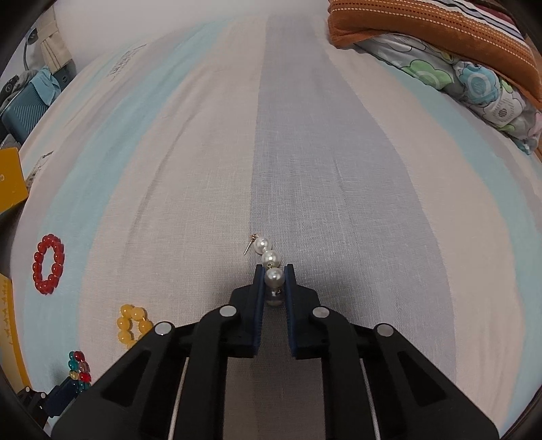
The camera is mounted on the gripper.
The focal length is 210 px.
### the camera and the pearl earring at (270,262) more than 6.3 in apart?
no

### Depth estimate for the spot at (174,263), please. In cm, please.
approximately 13.0 cm

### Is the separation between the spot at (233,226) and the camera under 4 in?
no

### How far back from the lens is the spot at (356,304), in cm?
approximately 11.7 cm

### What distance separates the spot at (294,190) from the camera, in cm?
approximately 16.1 cm

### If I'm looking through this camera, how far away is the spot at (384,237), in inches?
approximately 5.5 in

